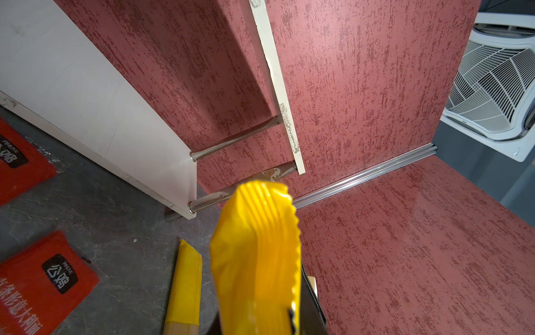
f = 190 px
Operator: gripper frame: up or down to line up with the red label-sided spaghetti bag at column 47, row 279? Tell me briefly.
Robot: It's down in the gripper's frame.
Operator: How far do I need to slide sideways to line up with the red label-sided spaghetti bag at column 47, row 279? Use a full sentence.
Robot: The left/right displacement of the red label-sided spaghetti bag at column 47, row 279 relative to the tool tip is 23.5 cm left.
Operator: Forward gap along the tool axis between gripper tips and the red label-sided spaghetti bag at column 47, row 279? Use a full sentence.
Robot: To be level with the red label-sided spaghetti bag at column 47, row 279, the gripper must still advance 7.3 cm.
